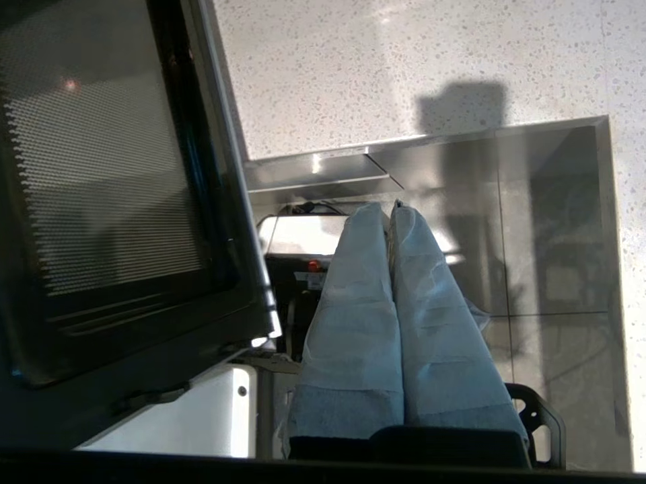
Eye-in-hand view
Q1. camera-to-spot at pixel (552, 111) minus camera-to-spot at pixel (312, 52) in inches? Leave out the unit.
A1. -2.2

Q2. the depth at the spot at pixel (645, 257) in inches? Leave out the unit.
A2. 13.2

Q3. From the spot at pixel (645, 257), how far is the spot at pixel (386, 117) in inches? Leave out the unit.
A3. 9.5

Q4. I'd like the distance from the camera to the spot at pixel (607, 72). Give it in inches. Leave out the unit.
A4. 13.0

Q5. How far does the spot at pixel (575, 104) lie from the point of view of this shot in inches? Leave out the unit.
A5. 13.3

